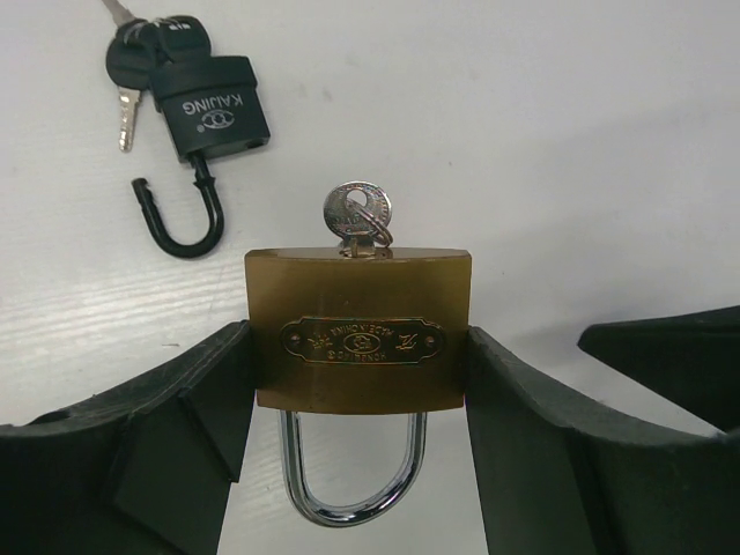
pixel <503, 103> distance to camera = 330 millimeters
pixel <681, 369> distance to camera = 205 millimeters
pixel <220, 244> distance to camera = 265 millimeters
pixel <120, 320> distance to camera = 246 millimeters
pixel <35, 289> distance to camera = 236 millimeters
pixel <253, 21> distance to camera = 282 millimeters
